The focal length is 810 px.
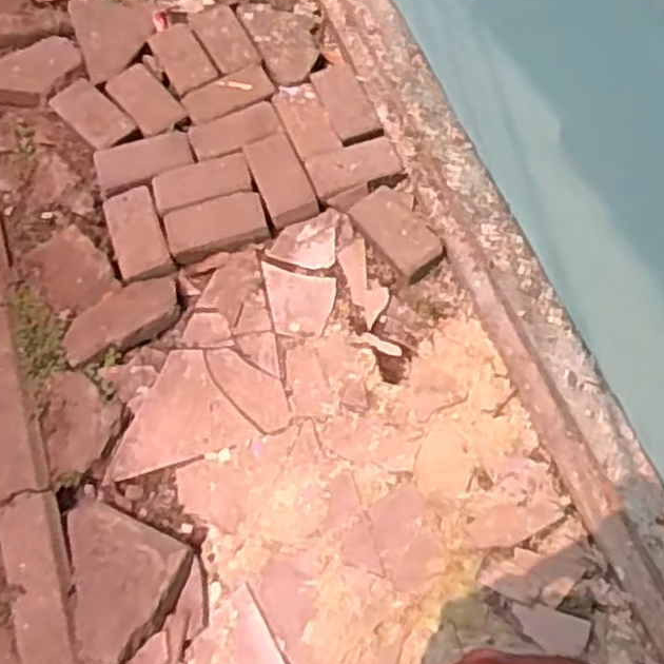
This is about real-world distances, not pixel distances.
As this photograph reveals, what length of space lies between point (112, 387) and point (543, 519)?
2.849ft

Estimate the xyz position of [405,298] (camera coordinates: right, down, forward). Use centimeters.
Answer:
(16.4, -7.5, 173.3)

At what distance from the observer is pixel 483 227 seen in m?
1.748

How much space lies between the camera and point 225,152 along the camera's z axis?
6.045ft

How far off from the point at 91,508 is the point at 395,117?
1052mm

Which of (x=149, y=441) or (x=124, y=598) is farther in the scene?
(x=149, y=441)

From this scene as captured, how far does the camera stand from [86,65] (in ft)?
6.395

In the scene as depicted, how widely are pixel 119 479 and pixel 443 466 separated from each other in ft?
1.995

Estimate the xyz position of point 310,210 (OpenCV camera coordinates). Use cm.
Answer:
(-4.0, -27.4, 179.5)

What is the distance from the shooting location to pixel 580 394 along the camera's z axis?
158.8 cm

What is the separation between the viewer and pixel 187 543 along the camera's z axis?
5.040ft

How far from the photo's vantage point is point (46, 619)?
1.470 meters

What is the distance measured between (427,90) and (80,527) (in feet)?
3.933

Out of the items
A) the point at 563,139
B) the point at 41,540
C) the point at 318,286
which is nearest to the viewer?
the point at 563,139

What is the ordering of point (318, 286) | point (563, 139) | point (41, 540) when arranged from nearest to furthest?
point (563, 139), point (41, 540), point (318, 286)

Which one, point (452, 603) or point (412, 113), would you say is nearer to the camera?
point (452, 603)

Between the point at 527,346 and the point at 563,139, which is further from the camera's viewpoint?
the point at 527,346

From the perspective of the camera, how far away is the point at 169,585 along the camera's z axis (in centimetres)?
148.8

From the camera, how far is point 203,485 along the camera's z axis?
1.594 m

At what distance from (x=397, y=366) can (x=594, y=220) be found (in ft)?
1.642

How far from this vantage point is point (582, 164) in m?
1.360

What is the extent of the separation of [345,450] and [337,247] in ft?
1.466

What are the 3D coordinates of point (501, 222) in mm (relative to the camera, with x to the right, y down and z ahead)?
(379, -244, 1744)
